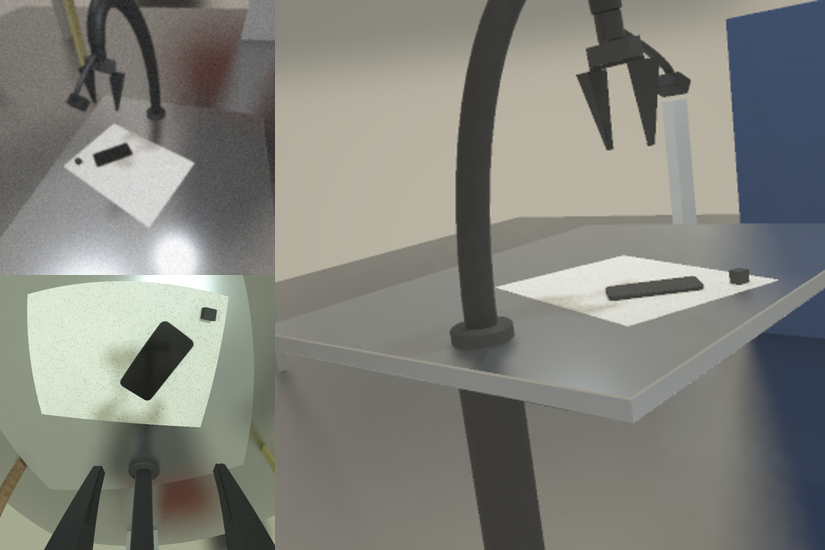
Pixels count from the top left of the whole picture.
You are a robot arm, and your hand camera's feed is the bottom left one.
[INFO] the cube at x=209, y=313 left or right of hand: Right.
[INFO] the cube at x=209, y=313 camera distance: 239mm.
